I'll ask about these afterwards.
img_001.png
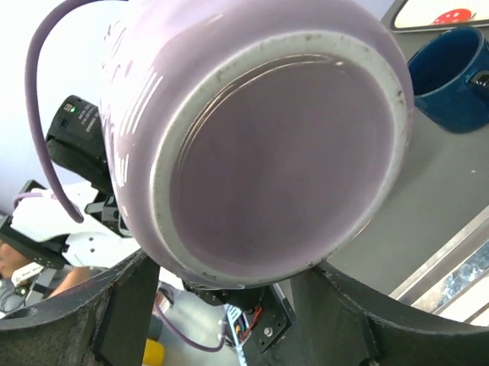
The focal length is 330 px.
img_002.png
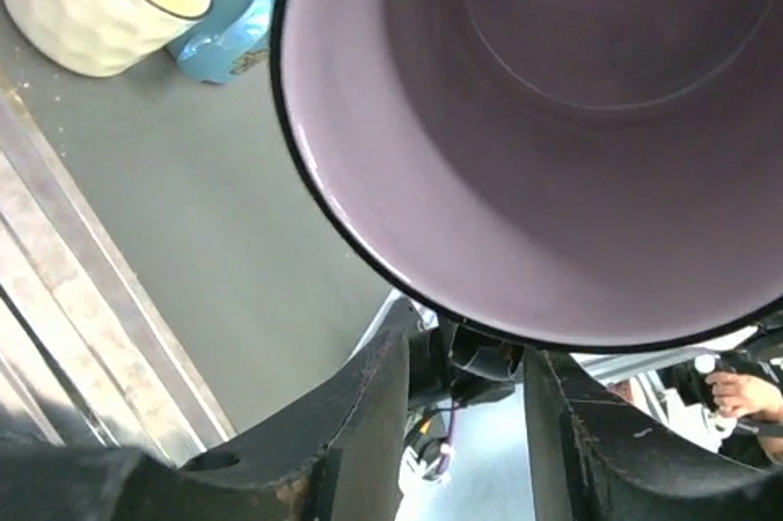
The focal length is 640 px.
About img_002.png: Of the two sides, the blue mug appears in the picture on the left.
